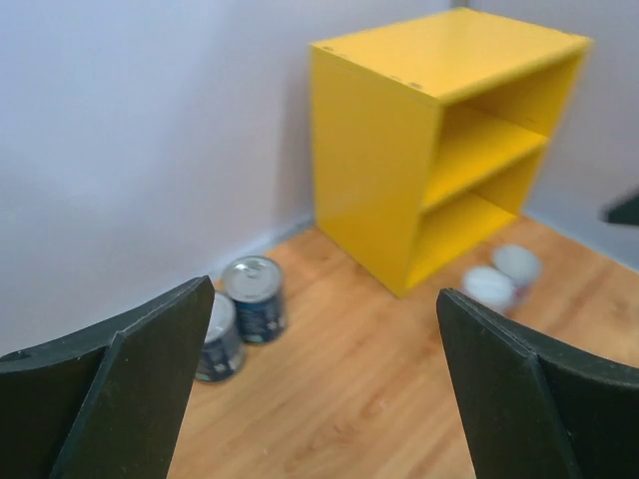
[request] For the blue-striped can at <223, 356> to have a larger x coordinate than the white-lidded can at <513, 259>, which way must the x-axis increase across the image: right or left?
[reply] left
[request] If pixel rows were numbered from the bottom of the photo upward, which of the white-lidded can at <513, 259> or the blue-striped can at <223, 356> would sit on a higher-numbered row?
[reply] the white-lidded can
[request] If the white-lidded can at <513, 259> and the silver-topped can at <254, 278> are sorted by x with reverse=False, which ends up last, the silver-topped can at <254, 278> or the white-lidded can at <513, 259>?
[reply] the white-lidded can
